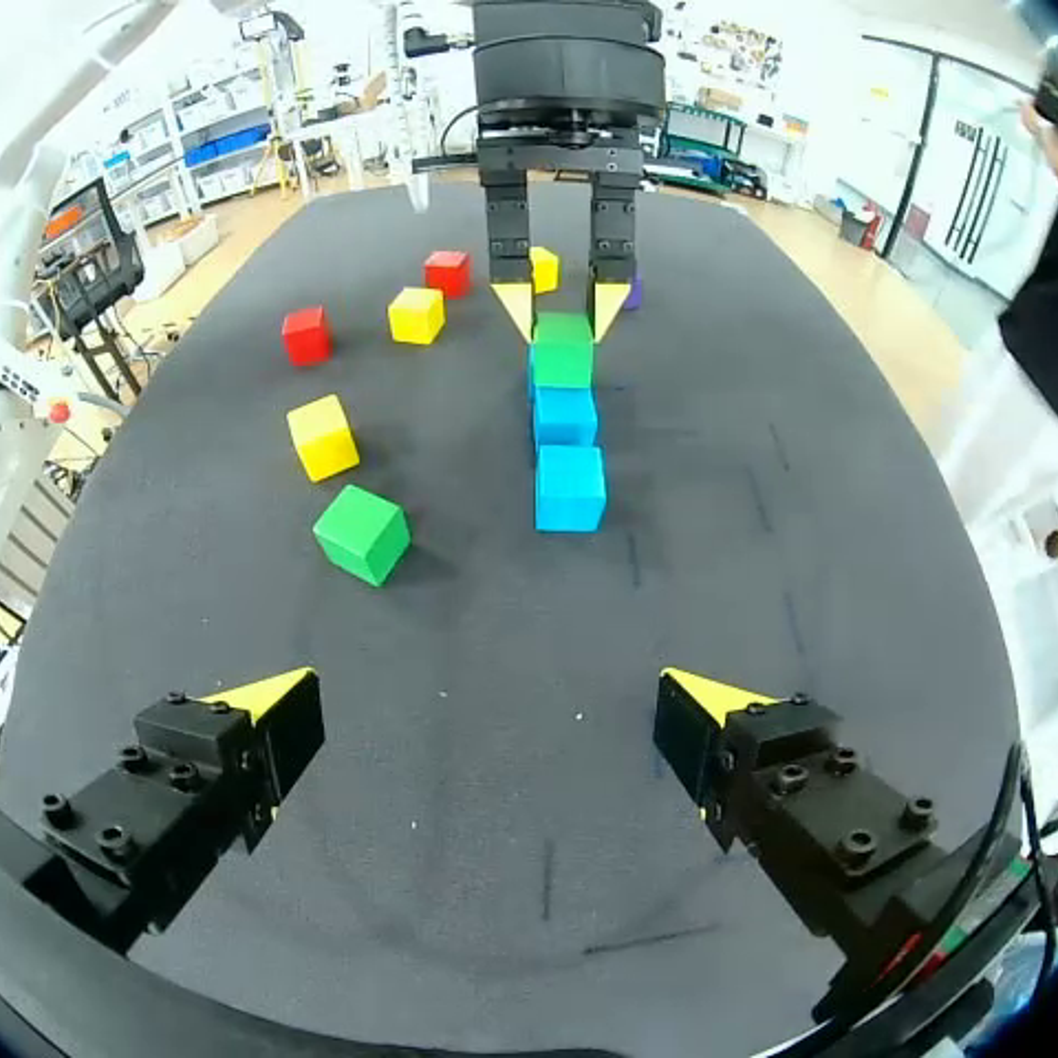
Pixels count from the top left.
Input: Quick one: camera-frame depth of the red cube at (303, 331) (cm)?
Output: roughly 28.6 cm
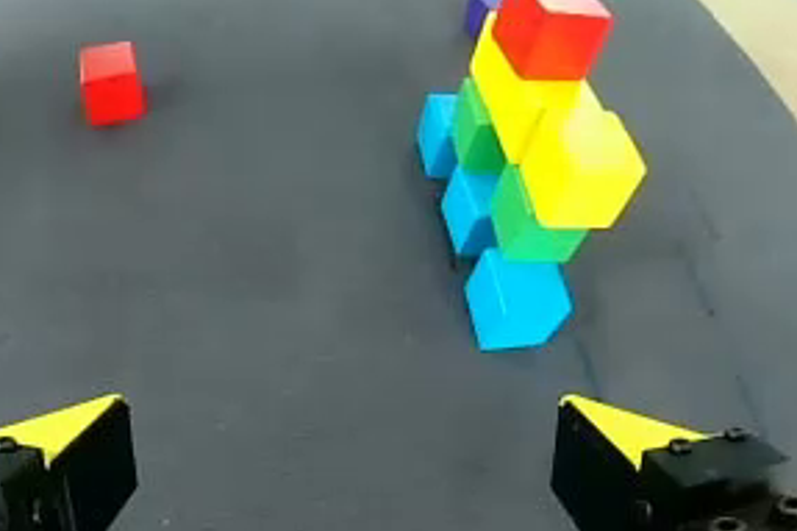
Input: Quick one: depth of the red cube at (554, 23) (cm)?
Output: roughly 18.7 cm
